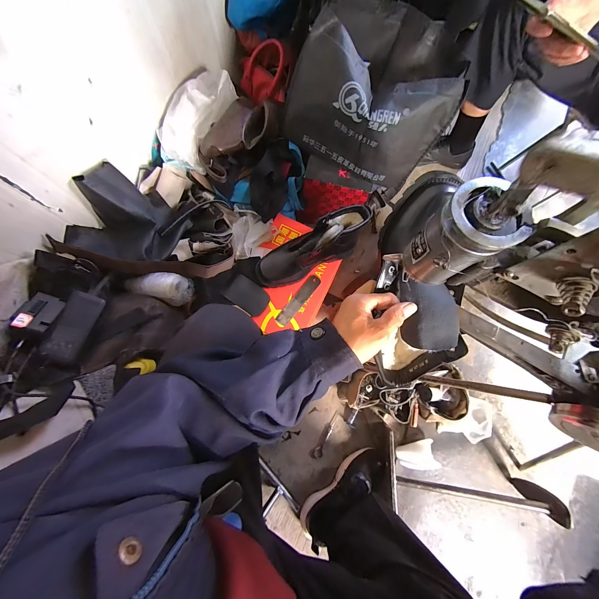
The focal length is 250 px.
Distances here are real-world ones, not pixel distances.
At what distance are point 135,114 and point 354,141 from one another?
0.49 meters

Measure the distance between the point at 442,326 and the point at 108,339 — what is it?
0.61m

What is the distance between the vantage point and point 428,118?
0.50 metres

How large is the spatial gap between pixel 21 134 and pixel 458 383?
851mm

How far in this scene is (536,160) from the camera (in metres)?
0.13

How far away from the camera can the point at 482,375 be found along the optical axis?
77.8cm

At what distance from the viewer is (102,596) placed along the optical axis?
0.389 ft

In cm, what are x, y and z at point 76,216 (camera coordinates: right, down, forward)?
(-49.5, -18.5, 56.5)

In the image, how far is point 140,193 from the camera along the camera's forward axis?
61.7cm

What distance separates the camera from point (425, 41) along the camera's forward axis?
0.52m

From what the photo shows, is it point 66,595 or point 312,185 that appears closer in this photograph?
point 66,595

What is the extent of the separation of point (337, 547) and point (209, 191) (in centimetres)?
85.5

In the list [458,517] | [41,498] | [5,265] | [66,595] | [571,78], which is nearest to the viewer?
[66,595]

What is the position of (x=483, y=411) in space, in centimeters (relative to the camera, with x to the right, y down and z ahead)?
(50.3, 30.5, 69.4)

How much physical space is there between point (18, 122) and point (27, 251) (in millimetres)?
249

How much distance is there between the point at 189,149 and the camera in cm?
62.0

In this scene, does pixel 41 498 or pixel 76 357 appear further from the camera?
pixel 76 357

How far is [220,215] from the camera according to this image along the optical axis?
673 mm

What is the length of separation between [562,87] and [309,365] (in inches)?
33.39

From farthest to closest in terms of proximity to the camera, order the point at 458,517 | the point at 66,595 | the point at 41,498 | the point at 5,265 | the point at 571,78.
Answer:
the point at 458,517 > the point at 571,78 > the point at 5,265 > the point at 41,498 > the point at 66,595

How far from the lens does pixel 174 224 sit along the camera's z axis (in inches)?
25.39

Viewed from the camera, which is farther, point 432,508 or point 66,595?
point 432,508

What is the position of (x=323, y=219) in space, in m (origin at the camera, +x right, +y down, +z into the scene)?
(0.051, -0.173, 0.549)
